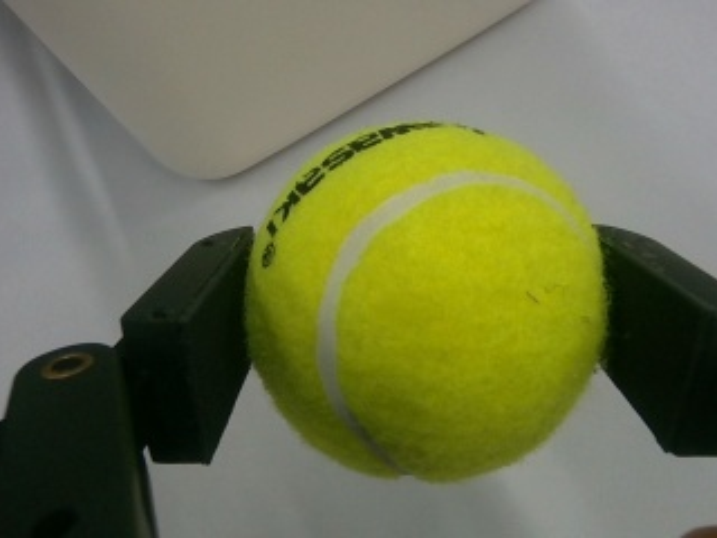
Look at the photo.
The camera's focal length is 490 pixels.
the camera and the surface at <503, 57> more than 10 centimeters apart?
Yes
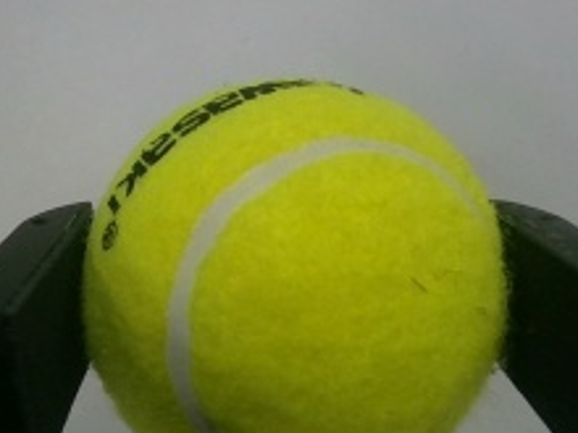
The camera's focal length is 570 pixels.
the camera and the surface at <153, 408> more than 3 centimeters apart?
Yes
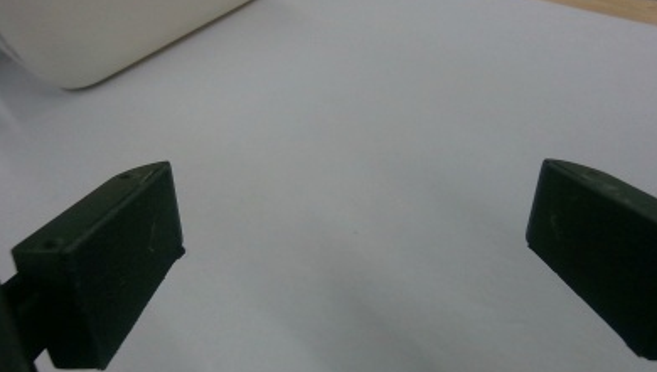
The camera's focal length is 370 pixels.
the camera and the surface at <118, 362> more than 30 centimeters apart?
No
